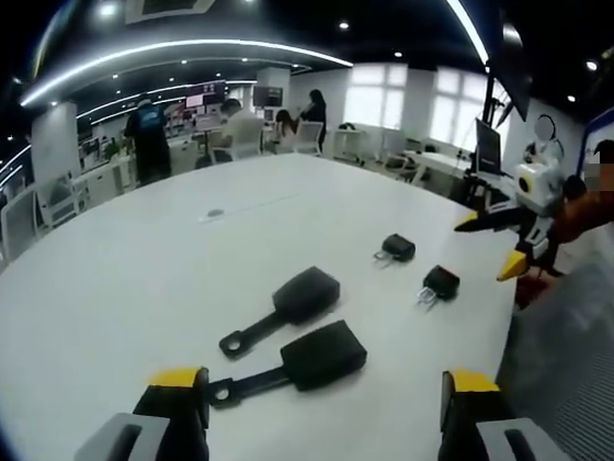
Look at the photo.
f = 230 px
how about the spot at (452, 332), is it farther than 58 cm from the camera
no
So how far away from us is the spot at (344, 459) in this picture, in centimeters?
approximately 11.6 cm
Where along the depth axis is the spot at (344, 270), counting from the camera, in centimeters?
approximately 34.4 cm
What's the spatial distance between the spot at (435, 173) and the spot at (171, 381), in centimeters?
approximately 292.8 cm
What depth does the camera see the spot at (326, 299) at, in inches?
approximately 10.5 in
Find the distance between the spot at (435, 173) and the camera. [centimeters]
approximately 241.5 cm
